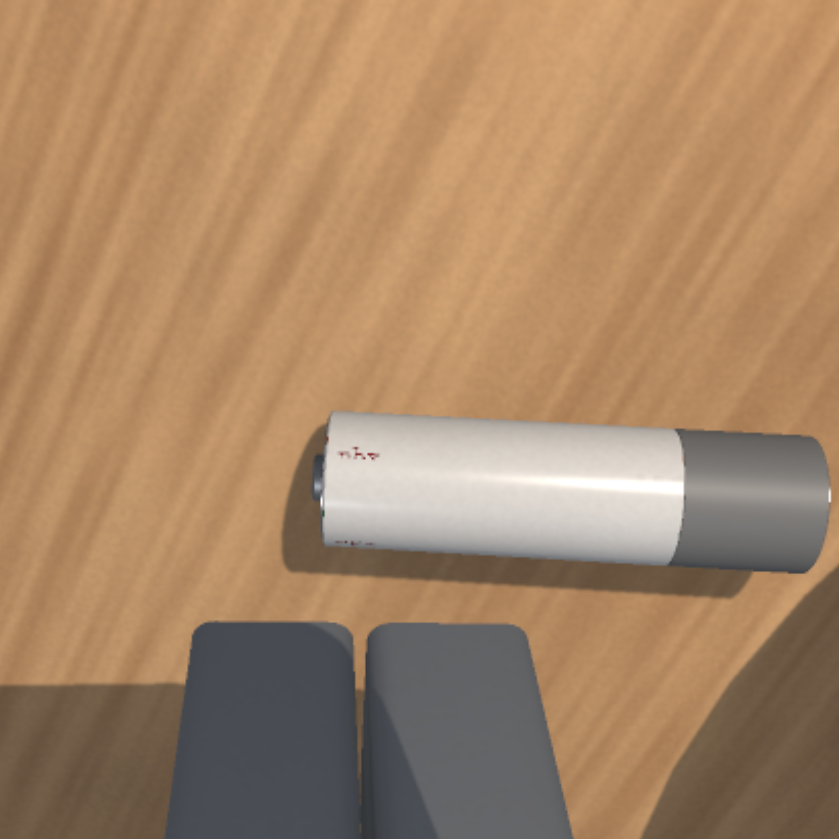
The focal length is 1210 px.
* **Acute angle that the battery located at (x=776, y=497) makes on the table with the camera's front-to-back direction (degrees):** 87
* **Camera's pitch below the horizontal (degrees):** 70
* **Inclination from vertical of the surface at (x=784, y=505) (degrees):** 68
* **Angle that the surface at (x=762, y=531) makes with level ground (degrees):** 1
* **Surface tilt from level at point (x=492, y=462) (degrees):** 44
